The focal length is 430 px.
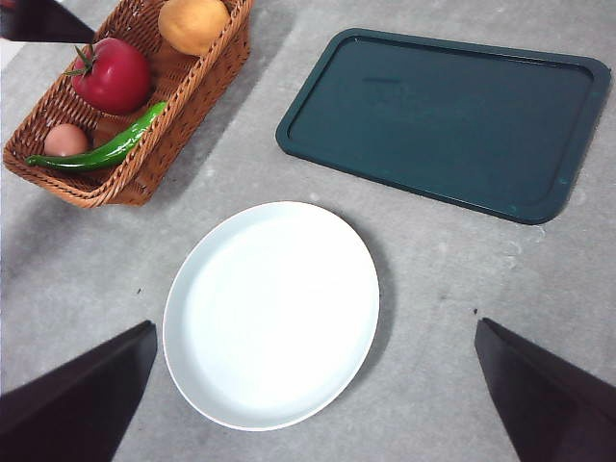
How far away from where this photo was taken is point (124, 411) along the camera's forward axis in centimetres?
10.6

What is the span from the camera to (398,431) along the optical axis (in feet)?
0.969

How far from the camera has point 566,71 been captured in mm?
372

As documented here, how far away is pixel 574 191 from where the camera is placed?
0.330 meters

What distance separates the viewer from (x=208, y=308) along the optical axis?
37.6 centimetres

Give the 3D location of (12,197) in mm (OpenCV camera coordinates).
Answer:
(-370, -39, 533)

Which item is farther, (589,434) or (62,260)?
(62,260)

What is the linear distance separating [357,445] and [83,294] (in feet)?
0.993

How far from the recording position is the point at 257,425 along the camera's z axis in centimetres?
30.8

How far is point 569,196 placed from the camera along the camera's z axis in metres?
0.328

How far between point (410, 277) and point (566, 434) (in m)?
0.256

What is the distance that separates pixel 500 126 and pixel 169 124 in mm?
303

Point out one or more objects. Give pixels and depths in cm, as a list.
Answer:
- white plate (271, 313): 35.7 cm
- dark green tray (449, 119): 38.8 cm
- wicker basket (197, 90): 45.4 cm
- red tomato (112, 74): 47.3 cm
- green pepper (101, 150): 45.4 cm

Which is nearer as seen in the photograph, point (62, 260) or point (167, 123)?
point (167, 123)

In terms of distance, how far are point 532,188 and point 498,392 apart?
268mm

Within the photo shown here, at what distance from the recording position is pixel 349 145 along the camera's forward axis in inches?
16.05

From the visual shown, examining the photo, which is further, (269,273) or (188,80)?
(188,80)

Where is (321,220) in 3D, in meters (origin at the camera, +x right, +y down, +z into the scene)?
(0.005, -0.008, 0.369)
